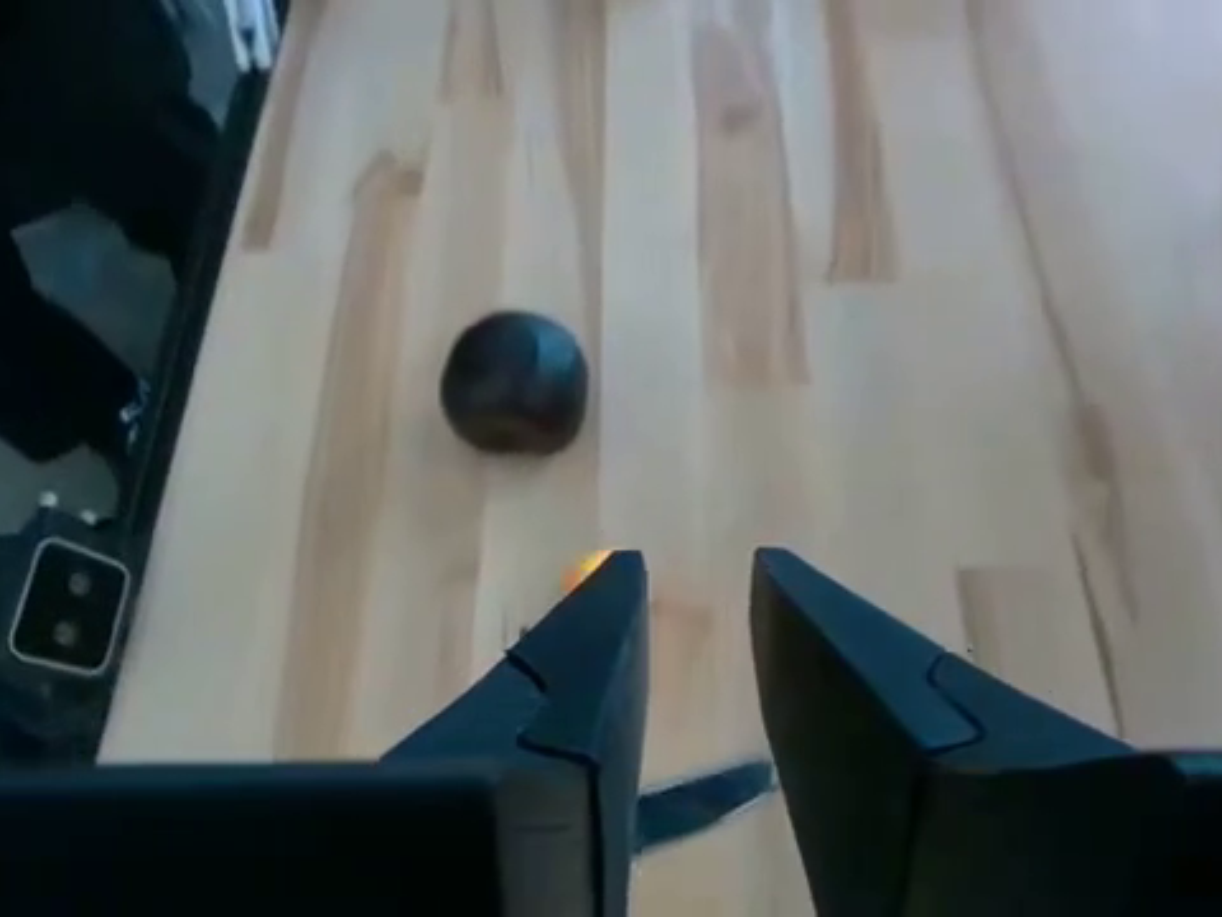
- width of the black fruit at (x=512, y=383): 2.1 inches.
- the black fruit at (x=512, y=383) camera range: 11.8 inches.
